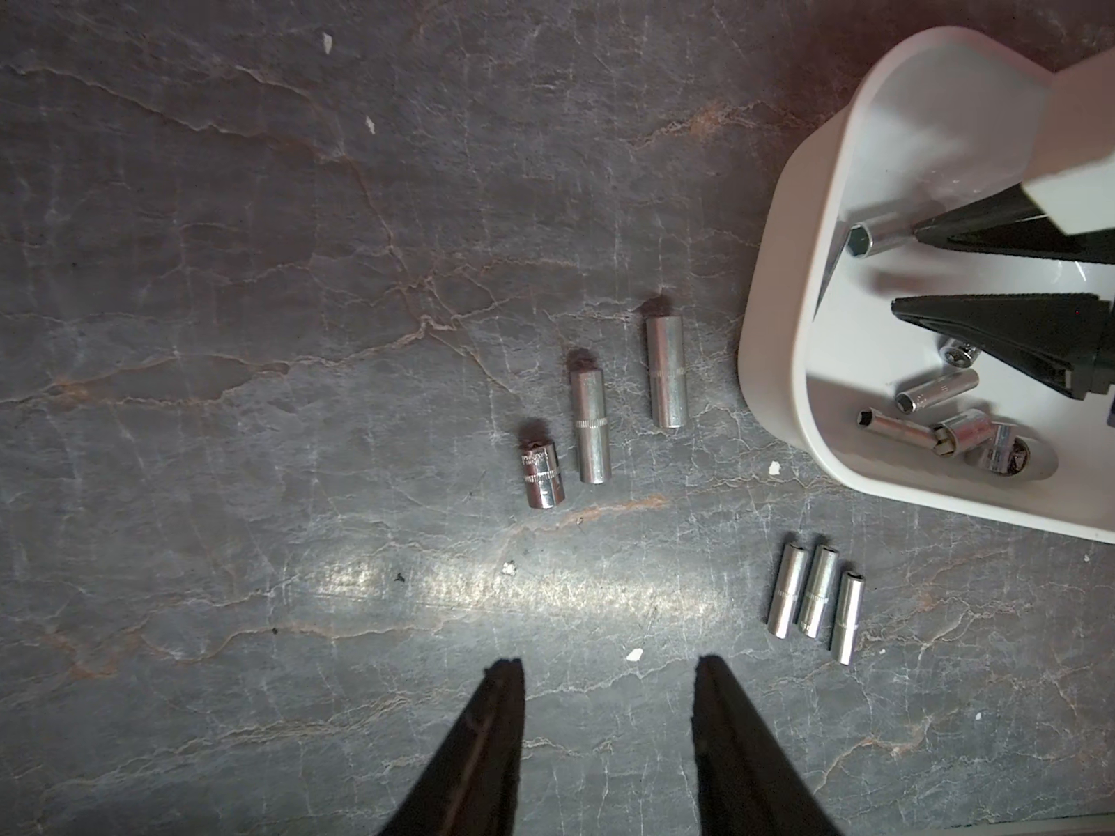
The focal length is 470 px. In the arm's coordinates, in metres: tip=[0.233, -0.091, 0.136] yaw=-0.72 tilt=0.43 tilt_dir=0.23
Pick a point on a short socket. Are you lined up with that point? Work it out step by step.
Short socket: pixel (544, 489)
Where the gripper would land: (538, 504)
Offset right in the picture ≈ 0.003 m
Offset up in the picture ≈ 0.007 m
Picture right, in the arm's axes = (cos(yaw), sin(yaw)) = (cos(-0.72), sin(-0.72)) = (0.752, -0.659)
Picture up, in the arm's axes = (-sin(yaw), cos(yaw)) = (0.659, 0.752)
Move = offset right × picture right + offset up × picture up = 0.003 × (0.752, -0.659) + 0.007 × (0.659, 0.752) = (0.007, 0.003) m
New position = tip + move = (0.233, -0.091) + (0.007, 0.003) = (0.240, -0.088) m
Length of the move = √(0.007² + 0.003²) = 0.008 m
Lined up (within 0.02 m)? 0.008 < 0.02, so yes
